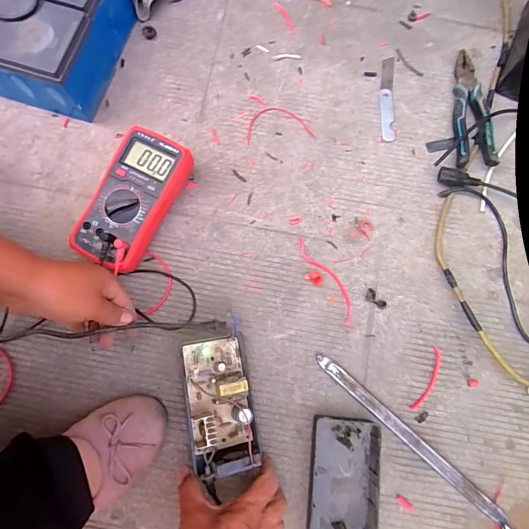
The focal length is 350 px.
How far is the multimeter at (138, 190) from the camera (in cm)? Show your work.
Edges: (167, 137), (97, 263)
Actual size across the view ≈ 19.5 cm
Apparent size = √((167 - 97)² + (263 - 137)²) = 144 px
Distance from the camera = focal length × actual size / apparent size = 350 × 19.5 / 144 = 47.4 cm
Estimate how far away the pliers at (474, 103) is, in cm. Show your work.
Edges: (462, 49), (495, 166)
Actual size across the view ≈ 18.4 cm
Apparent size = √((495 - 462)² + (166 - 49)²) = 122 px
Distance from the camera = focal length × actual size / apparent size = 350 × 18.4 / 122 = 52.8 cm
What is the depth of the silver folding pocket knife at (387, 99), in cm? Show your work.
Edges: (386, 58), (387, 142)
Actual size across the view ≈ 13.2 cm
Apparent size = √((387 - 386)² + (142 - 58)²) = 84 px
Distance from the camera = focal length × actual size / apparent size = 350 × 13.2 / 84 = 55.0 cm
